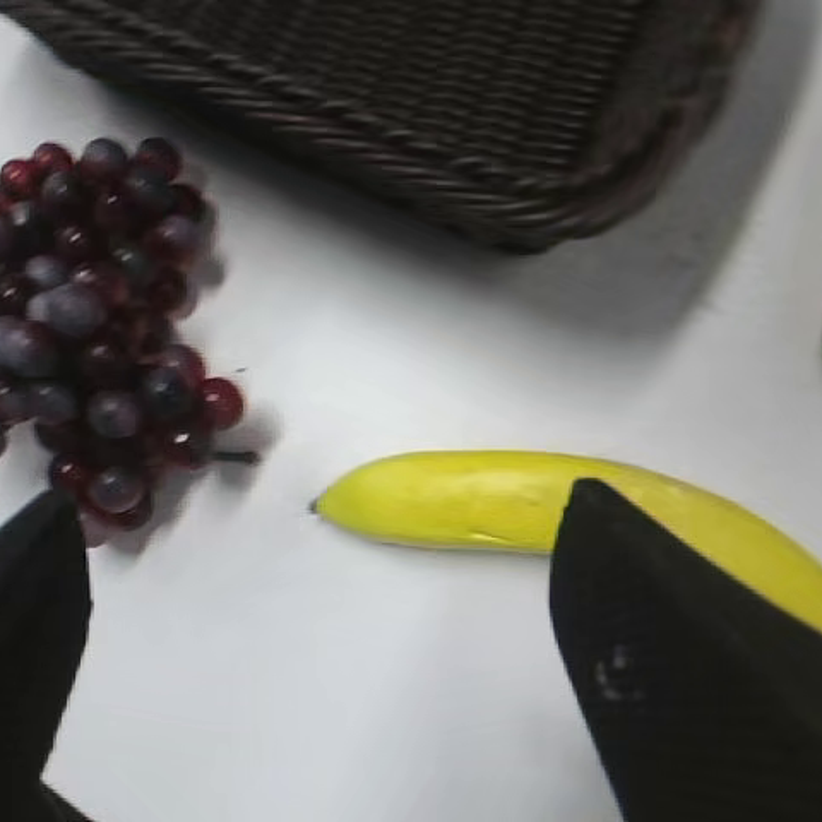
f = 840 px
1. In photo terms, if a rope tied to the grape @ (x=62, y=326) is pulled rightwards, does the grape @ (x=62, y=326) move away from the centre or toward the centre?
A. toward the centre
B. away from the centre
A
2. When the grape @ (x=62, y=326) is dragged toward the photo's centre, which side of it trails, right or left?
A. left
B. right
A
